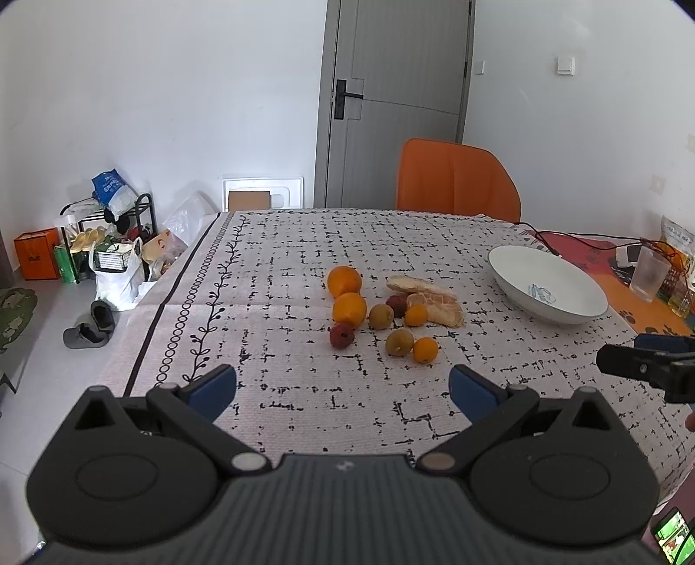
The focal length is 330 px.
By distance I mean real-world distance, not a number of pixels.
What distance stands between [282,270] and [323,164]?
4.897 feet

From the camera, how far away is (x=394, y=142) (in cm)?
173.8

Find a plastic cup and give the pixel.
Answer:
(649,276)

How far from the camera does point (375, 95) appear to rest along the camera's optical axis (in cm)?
157.6

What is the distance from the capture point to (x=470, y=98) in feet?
5.212

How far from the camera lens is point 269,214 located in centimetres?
62.5

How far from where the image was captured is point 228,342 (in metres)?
0.302

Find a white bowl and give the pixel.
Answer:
[577,313]

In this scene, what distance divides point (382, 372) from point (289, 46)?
1.785m

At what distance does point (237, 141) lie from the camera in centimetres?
160.6

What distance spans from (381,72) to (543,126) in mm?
935

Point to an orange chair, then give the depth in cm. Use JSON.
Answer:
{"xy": [456, 183], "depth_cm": 97.2}

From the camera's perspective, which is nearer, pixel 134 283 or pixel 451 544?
pixel 451 544

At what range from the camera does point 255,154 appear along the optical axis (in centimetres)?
166.5

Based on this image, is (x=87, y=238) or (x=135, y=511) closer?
(x=135, y=511)

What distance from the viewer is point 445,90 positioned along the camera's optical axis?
1597 mm

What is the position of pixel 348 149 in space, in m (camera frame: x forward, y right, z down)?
(1.723, 0.022, -0.802)

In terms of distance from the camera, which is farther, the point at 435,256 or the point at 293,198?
the point at 293,198

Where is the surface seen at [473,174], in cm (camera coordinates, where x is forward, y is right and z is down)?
(96.7, 42.7, -38.2)

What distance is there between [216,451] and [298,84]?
6.071 feet

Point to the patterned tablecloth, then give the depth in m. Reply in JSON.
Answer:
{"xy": [282, 261], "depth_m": 0.454}
